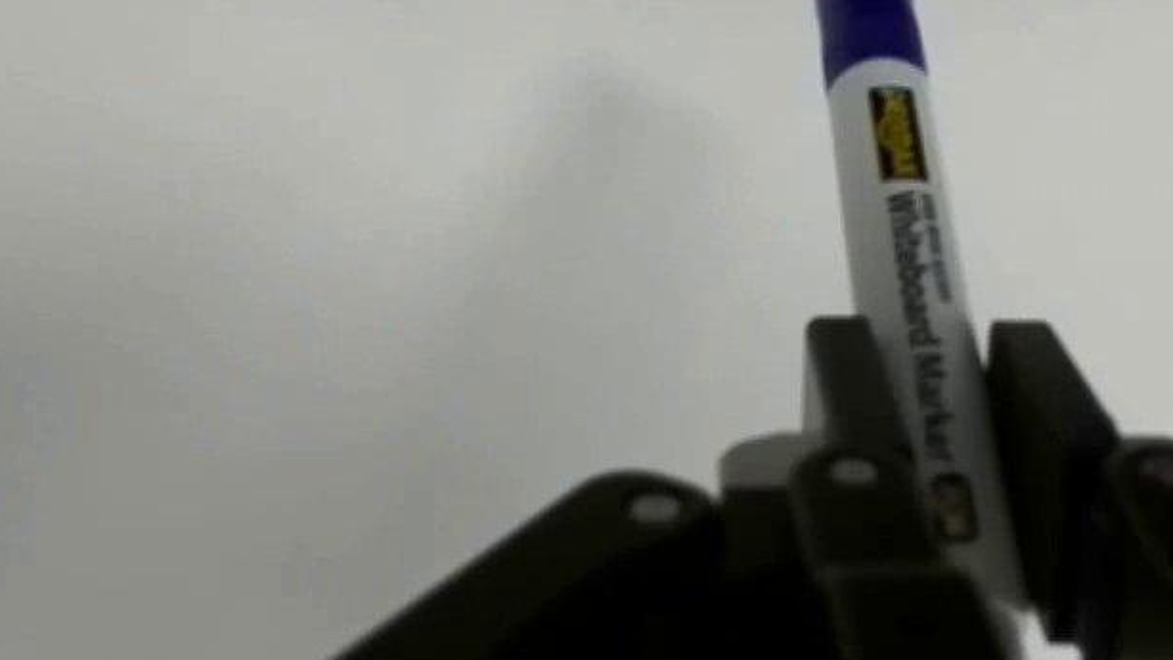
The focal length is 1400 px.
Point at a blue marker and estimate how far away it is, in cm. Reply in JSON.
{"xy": [886, 142], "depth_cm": 18.9}
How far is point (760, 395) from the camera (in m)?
0.303
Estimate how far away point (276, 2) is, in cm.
26.7
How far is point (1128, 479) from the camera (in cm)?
12.8
